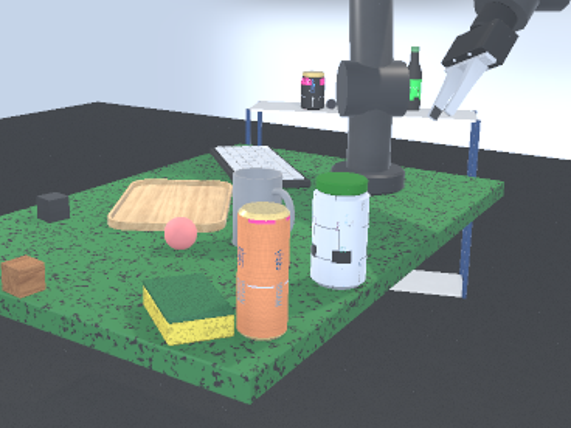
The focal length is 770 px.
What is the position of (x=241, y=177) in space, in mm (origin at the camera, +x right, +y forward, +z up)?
(-60, 1033, 49)

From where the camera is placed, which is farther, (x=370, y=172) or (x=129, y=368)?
(x=129, y=368)

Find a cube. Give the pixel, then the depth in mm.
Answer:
(53,207), 1136 mm

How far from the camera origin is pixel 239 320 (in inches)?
31.44

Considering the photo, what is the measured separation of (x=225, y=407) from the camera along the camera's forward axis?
6.832ft

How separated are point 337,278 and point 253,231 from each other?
0.196 metres

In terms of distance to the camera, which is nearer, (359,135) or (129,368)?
(359,135)

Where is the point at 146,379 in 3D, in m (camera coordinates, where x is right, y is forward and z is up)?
(-0.395, 2.202, -0.468)

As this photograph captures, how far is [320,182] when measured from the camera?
907 millimetres

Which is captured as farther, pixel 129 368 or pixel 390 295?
pixel 390 295

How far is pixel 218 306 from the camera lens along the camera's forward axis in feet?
2.621

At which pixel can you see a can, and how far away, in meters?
[263,270], 0.770 meters

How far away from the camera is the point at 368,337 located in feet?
8.264

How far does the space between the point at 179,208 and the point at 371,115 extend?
37.1 cm

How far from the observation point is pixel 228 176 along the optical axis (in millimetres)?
1432

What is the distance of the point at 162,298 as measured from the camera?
0.812m

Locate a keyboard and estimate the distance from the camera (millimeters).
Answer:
(258, 158), 1514 millimeters

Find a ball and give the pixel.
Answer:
[180, 233]

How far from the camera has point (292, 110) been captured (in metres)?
2.781

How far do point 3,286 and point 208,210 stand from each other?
15.84 inches

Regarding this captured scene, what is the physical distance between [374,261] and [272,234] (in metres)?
0.302
